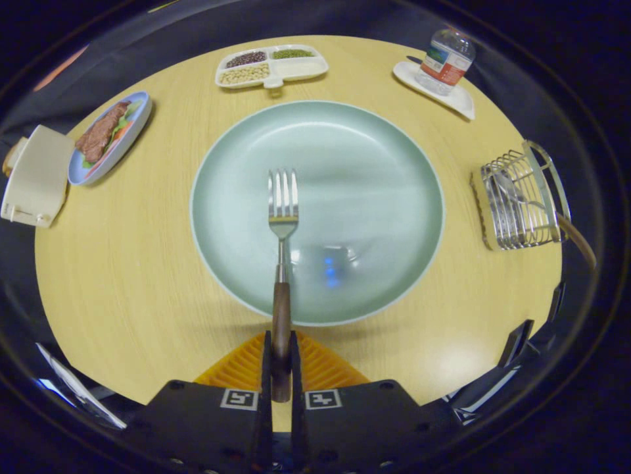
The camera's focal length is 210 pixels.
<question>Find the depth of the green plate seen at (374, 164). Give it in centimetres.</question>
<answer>17.4 centimetres</answer>
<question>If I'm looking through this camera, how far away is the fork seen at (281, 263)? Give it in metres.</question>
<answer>0.148 metres</answer>
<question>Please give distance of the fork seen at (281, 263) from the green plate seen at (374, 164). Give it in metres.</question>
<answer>0.126 metres</answer>
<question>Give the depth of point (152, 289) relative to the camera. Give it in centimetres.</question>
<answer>15.2 centimetres</answer>
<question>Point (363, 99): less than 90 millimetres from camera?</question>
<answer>No</answer>
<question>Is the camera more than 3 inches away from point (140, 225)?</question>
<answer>Yes</answer>
